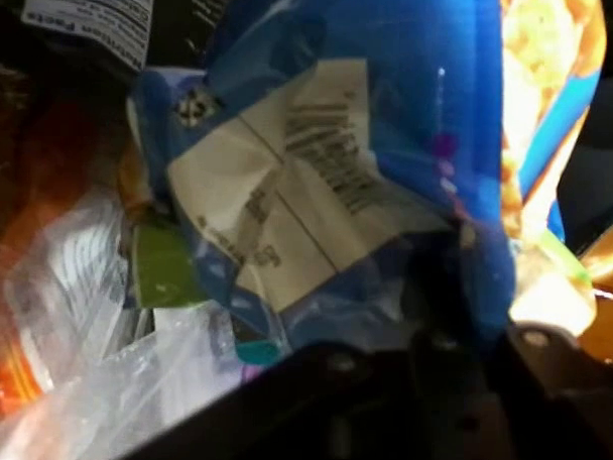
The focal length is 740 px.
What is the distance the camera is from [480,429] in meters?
0.097

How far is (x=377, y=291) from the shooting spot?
0.156 m

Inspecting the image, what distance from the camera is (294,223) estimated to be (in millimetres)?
161

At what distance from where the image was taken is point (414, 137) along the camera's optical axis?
14.3 centimetres

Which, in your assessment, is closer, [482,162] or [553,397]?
[553,397]

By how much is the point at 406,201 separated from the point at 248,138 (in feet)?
0.129

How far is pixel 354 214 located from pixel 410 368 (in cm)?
4.3

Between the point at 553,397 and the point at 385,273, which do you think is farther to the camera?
the point at 385,273

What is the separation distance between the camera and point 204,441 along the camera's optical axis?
0.101 metres

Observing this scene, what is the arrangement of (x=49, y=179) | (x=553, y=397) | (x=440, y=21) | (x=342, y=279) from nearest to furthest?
(x=553, y=397) → (x=440, y=21) → (x=342, y=279) → (x=49, y=179)

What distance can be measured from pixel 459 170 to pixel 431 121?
11mm

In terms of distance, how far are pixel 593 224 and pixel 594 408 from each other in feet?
1.273

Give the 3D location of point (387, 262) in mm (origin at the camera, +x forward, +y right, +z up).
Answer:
(154, 17, -7)

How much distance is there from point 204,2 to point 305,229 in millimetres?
191

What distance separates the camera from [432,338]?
0.128 m

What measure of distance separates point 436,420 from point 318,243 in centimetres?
6.6

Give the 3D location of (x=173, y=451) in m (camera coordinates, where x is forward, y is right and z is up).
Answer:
(0.099, -0.018, -0.030)

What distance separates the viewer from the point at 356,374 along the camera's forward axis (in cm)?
11.9

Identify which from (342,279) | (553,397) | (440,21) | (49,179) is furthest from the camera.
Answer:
(49,179)

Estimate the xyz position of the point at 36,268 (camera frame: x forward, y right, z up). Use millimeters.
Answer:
(269, -98, -14)

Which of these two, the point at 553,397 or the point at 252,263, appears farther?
the point at 252,263

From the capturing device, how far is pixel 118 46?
271 mm

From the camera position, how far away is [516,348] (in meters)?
0.126
